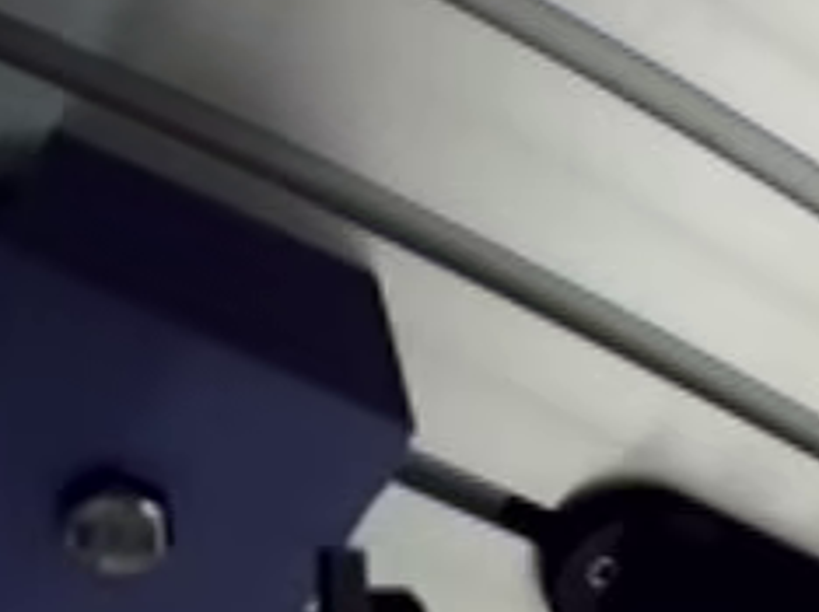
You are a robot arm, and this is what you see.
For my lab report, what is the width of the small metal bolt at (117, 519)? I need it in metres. 0.018 m
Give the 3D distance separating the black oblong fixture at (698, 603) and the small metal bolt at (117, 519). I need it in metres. 0.155 m
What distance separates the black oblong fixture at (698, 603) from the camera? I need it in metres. 0.311 m
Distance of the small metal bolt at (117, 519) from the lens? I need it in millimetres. 221 mm
